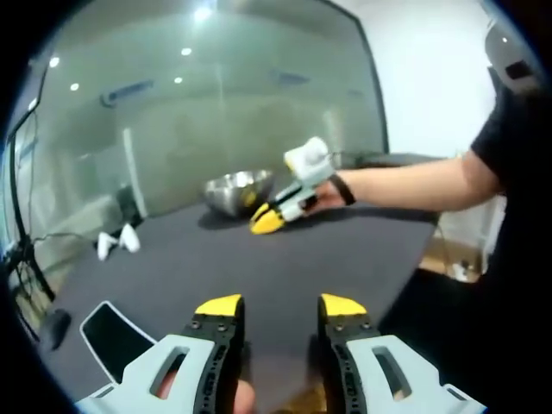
Query: depth from camera for pixel (375, 262)
Options: 21.9 cm | 39.5 cm | 129.1 cm | 71.4 cm
Result: 21.9 cm
Query: Who's closer to the camera, pixel (378, 250) or pixel (240, 196)?
Options: pixel (378, 250) | pixel (240, 196)
Result: pixel (378, 250)
Query: Given pixel (360, 78) and pixel (263, 95), return the one closer to the camera.
Options: pixel (263, 95) | pixel (360, 78)
Result: pixel (263, 95)
Query: How far does the camera sit from pixel (206, 284)?
Options: 22.5 cm | 15.3 cm
Result: 22.5 cm
Query: Depth of pixel (178, 266) from the viewer?
Options: 6.2 cm | 3.0 cm | 26.7 cm | 12.9 cm
Result: 26.7 cm
